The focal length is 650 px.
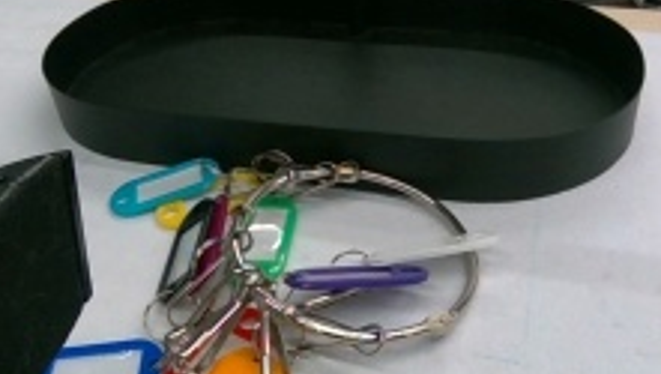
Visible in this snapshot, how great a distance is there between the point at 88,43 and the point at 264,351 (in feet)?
0.825

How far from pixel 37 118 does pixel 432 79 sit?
0.208 metres

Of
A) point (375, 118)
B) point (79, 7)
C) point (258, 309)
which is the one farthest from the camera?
point (79, 7)

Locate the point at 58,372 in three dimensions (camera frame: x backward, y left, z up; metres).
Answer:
(-0.207, 0.086, -0.058)

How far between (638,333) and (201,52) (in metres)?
0.277

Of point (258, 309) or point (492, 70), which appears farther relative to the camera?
point (492, 70)

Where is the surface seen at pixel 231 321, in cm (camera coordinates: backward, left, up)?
(-20.5, 3.1, -4.2)

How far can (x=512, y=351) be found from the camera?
0.676 ft

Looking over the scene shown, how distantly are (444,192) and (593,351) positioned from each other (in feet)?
0.278

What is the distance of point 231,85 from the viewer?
0.348 metres

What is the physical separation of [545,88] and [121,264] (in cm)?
21.9

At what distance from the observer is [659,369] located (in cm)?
19.8

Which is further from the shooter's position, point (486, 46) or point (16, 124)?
point (486, 46)

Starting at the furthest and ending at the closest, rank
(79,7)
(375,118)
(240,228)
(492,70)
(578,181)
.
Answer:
(79,7) → (492,70) → (375,118) → (578,181) → (240,228)

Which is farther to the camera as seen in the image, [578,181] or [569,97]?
[569,97]

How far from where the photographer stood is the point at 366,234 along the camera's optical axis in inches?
9.97

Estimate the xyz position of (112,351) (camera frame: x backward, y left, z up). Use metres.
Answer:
(-0.212, 0.070, -0.053)

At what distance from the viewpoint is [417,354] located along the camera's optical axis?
208 millimetres

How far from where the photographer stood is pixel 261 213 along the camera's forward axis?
0.261m

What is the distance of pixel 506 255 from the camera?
0.784 feet

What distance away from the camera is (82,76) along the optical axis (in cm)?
36.6

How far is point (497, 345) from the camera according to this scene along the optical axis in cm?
20.9

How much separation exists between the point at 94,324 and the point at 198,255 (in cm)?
4.3
